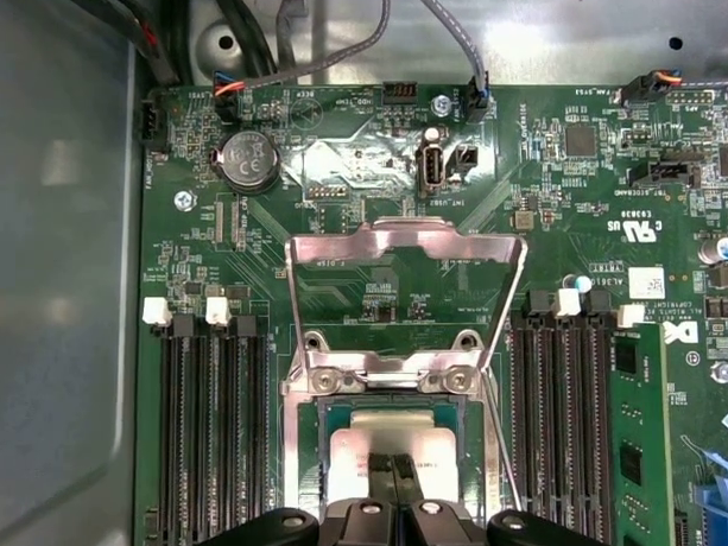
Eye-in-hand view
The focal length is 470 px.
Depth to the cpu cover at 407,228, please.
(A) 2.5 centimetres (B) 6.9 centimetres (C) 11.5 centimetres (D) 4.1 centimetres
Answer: C
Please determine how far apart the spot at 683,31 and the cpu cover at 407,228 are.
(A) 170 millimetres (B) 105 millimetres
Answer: A
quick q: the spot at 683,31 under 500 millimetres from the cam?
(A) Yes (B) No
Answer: A
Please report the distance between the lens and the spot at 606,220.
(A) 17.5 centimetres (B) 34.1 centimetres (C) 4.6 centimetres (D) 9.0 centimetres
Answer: A
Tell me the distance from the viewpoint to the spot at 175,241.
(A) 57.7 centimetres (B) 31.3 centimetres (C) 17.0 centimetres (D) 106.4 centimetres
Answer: C
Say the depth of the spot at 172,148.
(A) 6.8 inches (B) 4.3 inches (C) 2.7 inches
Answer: A
